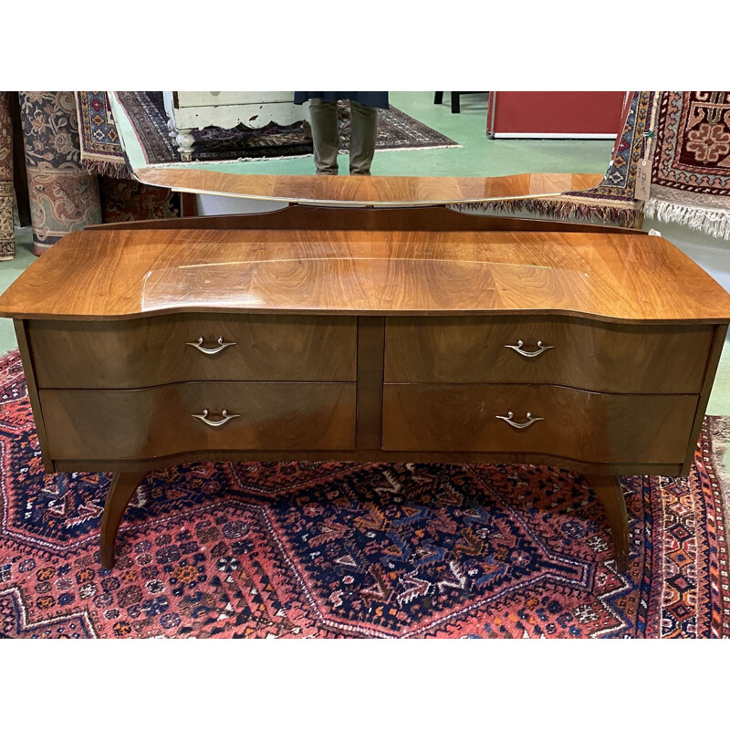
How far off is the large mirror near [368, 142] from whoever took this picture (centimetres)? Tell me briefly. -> The range from the camera to the large mirror near [368, 142] is 282.7 centimetres.
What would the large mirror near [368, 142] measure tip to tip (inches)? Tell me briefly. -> Measured along its longest side, the large mirror near [368, 142] is about 46.5 inches.
